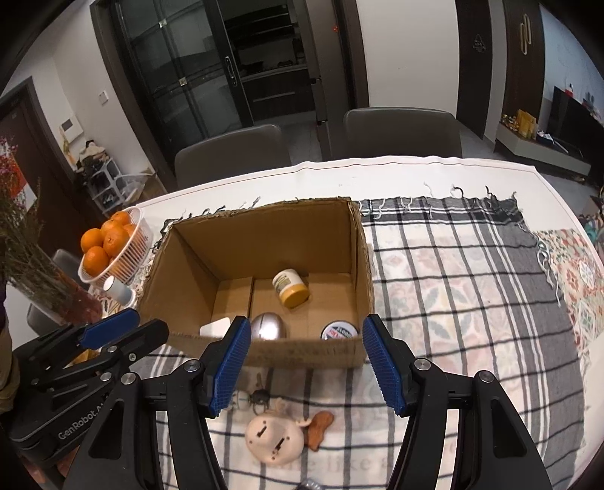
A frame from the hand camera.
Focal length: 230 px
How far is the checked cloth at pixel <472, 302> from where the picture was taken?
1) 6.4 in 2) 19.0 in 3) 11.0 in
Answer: 3) 11.0 in
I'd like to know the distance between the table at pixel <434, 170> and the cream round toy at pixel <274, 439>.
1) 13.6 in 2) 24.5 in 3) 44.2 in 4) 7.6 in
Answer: 2) 24.5 in
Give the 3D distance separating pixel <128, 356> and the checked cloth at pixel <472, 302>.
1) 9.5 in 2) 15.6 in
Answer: 2) 15.6 in
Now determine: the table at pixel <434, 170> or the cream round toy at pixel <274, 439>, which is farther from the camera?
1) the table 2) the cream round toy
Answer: 1) the table
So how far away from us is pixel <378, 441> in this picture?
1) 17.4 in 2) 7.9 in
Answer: 2) 7.9 in
